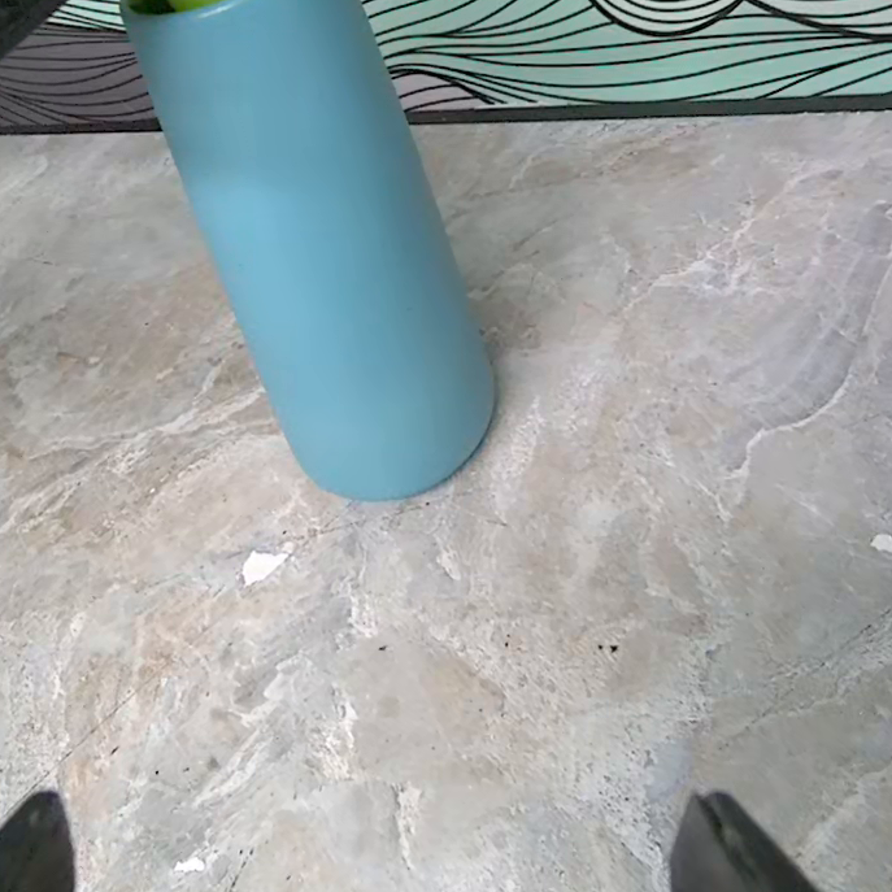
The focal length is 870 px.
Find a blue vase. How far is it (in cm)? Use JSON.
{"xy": [274, 98], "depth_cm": 26.8}
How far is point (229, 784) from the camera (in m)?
0.334
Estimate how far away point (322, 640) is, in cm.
36.4
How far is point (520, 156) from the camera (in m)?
0.543
